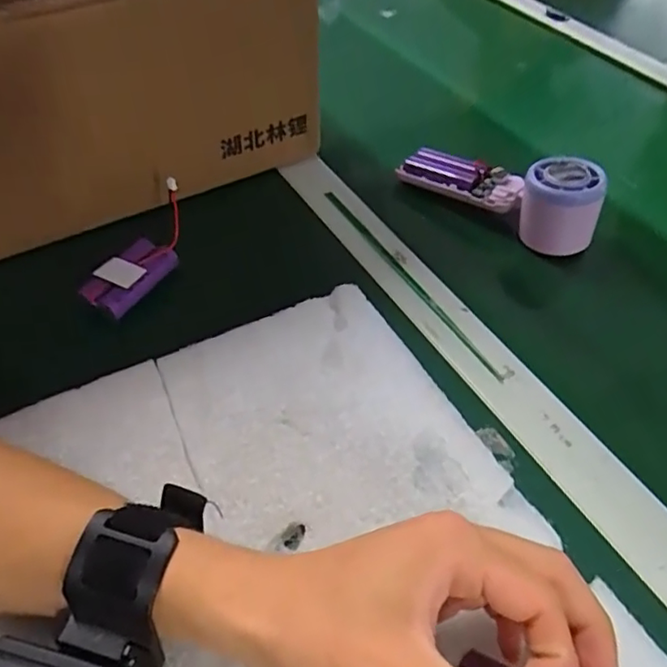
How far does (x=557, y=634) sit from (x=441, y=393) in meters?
0.165

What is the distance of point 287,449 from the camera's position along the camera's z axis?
31.9 cm

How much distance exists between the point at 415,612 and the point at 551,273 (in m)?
0.356

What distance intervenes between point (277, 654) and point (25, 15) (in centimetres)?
34.9

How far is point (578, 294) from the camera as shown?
1.606 ft

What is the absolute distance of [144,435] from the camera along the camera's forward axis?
32.2cm

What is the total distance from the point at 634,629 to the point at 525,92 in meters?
1.106

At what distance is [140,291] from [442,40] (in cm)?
94.5

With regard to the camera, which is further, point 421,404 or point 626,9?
point 626,9

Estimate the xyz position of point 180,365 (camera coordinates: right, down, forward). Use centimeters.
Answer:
(-9.3, 2.0, 35.8)

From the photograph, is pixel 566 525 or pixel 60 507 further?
pixel 566 525

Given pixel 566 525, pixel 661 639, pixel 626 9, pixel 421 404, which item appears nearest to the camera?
pixel 661 639

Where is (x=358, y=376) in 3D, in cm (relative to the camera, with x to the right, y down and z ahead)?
(1.5, 2.6, 35.5)

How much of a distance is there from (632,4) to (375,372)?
131.5cm

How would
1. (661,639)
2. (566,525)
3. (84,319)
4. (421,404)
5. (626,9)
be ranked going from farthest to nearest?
1. (626,9)
2. (84,319)
3. (421,404)
4. (566,525)
5. (661,639)

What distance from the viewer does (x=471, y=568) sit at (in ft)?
0.650

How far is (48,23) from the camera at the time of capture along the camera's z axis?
33.6 centimetres

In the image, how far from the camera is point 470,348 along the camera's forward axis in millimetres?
385

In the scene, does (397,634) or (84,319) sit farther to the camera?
(84,319)

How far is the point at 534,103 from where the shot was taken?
116.8 centimetres

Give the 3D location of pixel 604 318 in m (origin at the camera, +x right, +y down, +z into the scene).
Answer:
(0.234, -0.013, 0.507)

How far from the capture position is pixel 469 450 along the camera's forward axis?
1.058ft

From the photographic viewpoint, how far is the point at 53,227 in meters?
0.429
